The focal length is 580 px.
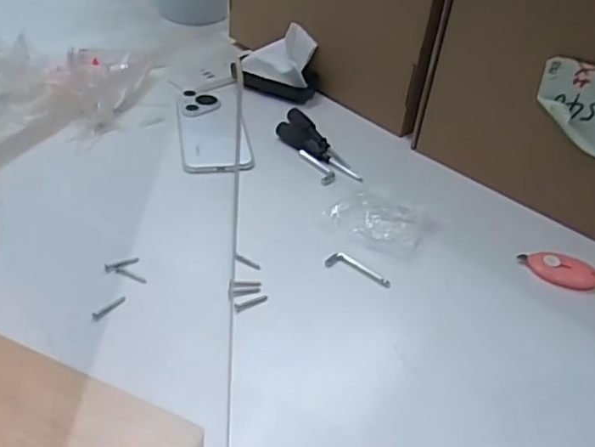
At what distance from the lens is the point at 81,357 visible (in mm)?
386

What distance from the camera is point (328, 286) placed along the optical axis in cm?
47.5

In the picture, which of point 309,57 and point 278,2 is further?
point 278,2

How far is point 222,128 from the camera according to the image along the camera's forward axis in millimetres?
634

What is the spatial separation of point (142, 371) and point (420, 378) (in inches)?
7.66

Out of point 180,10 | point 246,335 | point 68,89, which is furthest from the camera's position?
point 180,10

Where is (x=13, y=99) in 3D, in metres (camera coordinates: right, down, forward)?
(-0.309, -0.134, 0.616)

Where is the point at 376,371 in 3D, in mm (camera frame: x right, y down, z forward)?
(56, 105, 412)

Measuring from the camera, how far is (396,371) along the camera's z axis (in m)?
0.41

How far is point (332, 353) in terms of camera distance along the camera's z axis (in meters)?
0.42

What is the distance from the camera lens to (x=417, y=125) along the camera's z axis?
646mm

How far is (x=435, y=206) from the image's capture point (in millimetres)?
563

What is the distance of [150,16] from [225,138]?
16.78 inches

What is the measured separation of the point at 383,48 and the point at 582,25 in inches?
13.51

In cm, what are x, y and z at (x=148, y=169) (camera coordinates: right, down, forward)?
(-14.7, -5.3, 56.4)

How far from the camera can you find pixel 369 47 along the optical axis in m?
0.82

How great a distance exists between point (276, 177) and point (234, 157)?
50 mm

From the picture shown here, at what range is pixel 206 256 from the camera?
480 mm

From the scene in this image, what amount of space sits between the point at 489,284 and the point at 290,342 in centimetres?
18.9

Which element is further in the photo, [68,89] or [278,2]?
[278,2]

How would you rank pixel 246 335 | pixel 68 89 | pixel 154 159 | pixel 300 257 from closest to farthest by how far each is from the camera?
1. pixel 246 335
2. pixel 300 257
3. pixel 154 159
4. pixel 68 89

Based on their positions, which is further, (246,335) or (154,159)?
(154,159)

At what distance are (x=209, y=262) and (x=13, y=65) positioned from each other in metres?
0.37
